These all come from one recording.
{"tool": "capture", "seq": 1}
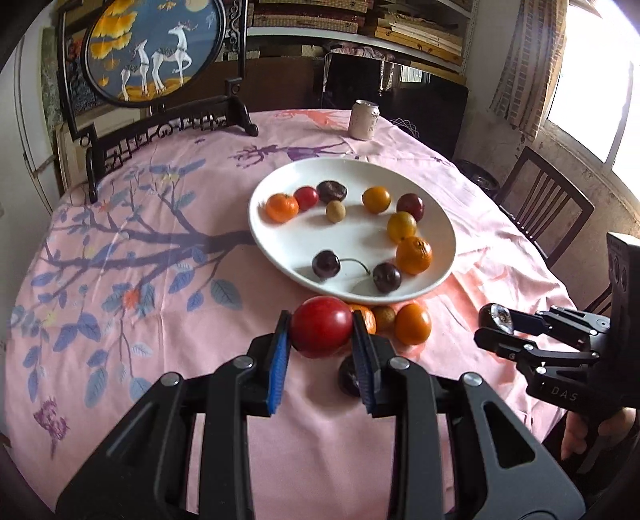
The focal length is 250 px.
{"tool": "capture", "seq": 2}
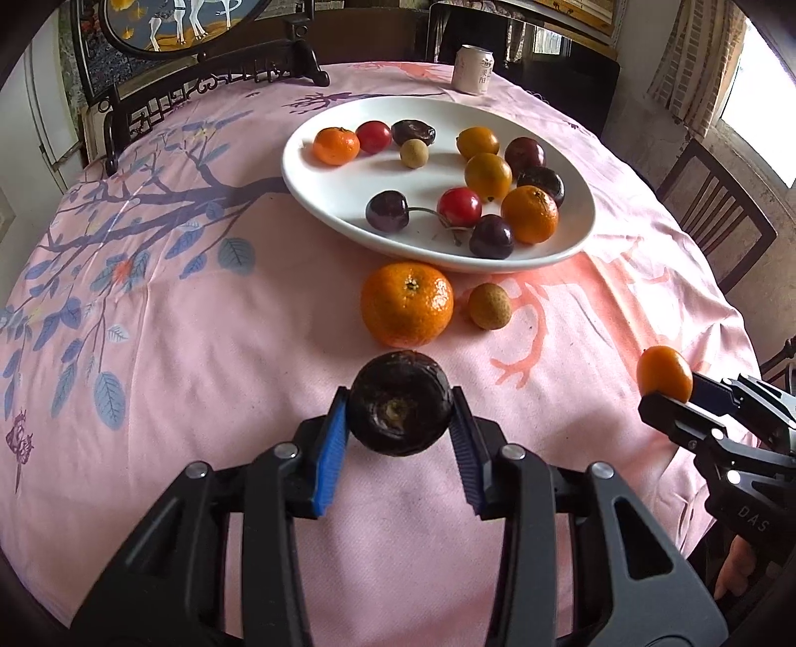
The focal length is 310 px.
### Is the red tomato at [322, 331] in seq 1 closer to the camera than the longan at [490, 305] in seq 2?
yep

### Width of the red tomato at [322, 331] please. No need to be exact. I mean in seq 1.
29 millimeters

